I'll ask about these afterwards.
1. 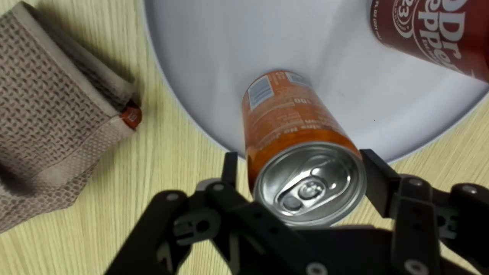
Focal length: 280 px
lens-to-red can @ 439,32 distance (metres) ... 0.132
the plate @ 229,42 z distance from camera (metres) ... 0.195
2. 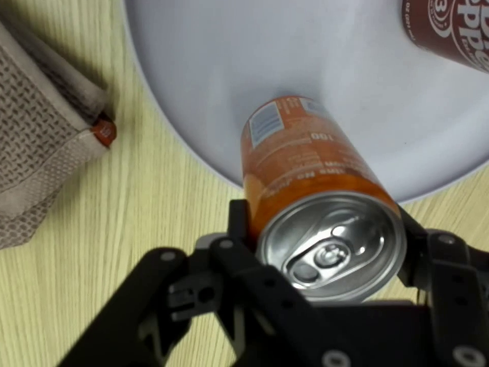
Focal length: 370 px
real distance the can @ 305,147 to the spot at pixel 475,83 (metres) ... 0.150
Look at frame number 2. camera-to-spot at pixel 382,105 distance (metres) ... 0.235
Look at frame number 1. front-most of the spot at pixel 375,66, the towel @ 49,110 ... towel @ 49,110
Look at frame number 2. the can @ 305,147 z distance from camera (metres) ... 0.153
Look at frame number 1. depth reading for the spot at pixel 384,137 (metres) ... 0.241
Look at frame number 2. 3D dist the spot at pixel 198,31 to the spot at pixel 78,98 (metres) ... 0.077
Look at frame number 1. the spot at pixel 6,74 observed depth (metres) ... 0.165
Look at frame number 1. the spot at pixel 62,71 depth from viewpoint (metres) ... 0.172
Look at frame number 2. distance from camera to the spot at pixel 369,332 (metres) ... 0.085
